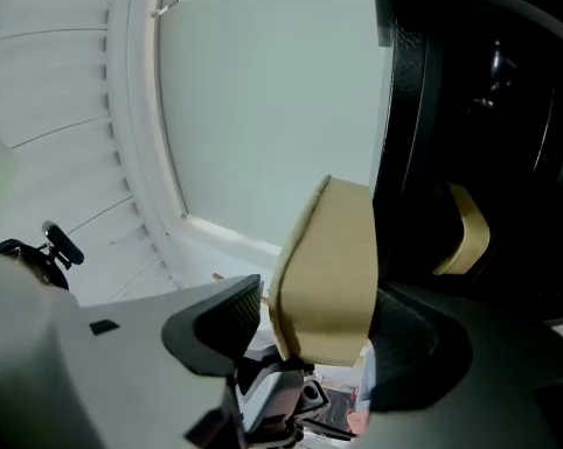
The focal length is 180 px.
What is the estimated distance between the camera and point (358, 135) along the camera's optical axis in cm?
64.0

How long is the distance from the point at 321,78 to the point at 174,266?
2135 millimetres

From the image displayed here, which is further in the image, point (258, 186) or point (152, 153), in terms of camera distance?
point (152, 153)

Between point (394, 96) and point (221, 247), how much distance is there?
1365 mm

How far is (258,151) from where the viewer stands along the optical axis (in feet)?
2.973

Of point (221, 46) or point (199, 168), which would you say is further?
point (199, 168)

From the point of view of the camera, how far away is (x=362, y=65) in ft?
1.550

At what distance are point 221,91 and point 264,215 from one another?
30.64 inches

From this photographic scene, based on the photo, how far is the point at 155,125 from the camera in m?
1.109

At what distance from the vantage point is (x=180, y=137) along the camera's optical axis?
114.7 cm

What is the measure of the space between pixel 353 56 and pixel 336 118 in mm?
272

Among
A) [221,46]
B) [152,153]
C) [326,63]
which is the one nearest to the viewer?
[326,63]

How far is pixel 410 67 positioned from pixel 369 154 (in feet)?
2.311

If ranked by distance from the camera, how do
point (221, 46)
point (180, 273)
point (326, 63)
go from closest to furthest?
point (326, 63) < point (221, 46) < point (180, 273)

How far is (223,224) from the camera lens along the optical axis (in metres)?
1.429

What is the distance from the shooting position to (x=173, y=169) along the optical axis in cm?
136.4

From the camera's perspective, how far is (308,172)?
0.840 meters

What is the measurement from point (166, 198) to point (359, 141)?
1574mm

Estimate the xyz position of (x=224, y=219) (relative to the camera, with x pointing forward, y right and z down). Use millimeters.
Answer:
(1387, -441, -30)

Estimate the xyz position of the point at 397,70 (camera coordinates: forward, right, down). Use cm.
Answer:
(6.7, 6.7, -9.2)

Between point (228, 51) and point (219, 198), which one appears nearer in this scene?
point (228, 51)

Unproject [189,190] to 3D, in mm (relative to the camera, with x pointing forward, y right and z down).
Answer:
(1419, -771, -260)

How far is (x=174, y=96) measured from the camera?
97.2 centimetres
